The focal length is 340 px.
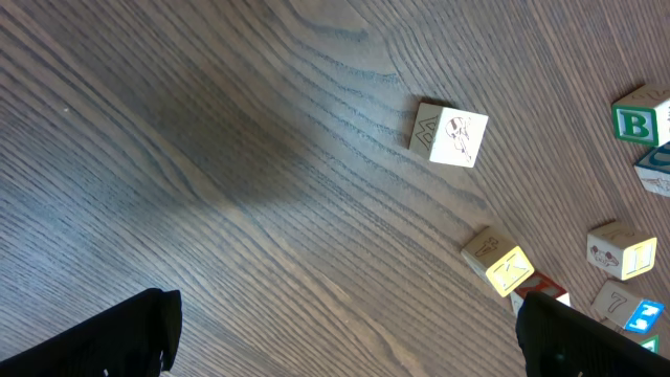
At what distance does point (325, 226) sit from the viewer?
8.73 inches

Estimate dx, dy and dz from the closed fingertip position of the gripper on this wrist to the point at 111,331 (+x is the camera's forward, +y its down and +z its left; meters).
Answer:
(-0.025, -0.004, 0.046)

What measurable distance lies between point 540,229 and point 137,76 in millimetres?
292

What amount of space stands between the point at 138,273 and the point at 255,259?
6.9cm

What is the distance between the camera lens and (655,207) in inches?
11.32

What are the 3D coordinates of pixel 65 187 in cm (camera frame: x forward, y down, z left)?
(17.9, -0.1, 14.4)

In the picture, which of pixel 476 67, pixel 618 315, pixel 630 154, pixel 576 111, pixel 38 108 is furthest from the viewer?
pixel 618 315

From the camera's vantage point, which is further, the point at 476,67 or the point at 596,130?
the point at 596,130

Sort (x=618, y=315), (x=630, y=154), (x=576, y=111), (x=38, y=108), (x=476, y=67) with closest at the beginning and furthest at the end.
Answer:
(x=38, y=108), (x=476, y=67), (x=576, y=111), (x=630, y=154), (x=618, y=315)

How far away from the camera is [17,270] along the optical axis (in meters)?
0.187

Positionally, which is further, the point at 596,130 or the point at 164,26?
the point at 596,130

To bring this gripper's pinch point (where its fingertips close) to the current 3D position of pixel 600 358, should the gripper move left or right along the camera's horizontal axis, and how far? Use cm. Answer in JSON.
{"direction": "right", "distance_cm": 5.1}

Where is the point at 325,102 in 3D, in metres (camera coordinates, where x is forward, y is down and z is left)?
(0.196, -0.050, 0.006)

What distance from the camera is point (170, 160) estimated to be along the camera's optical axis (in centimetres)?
18.7

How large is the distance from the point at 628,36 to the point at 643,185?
0.123 meters

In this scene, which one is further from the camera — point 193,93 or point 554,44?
point 554,44

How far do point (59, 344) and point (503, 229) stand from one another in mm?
263

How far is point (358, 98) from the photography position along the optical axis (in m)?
0.200

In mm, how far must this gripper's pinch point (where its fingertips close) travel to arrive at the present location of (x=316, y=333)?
170

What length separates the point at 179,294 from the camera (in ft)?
0.682

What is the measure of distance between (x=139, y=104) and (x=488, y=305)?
287mm

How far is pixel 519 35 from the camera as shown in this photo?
0.210 m

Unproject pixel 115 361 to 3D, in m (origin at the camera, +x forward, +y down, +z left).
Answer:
(0.072, 0.037, 0.047)

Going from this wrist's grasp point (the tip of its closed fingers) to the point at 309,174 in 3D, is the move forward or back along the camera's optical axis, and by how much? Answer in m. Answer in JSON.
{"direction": "forward", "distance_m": 0.113}

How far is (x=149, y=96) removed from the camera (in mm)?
175

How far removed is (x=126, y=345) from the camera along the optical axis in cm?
7.5

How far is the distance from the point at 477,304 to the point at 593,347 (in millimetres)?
229
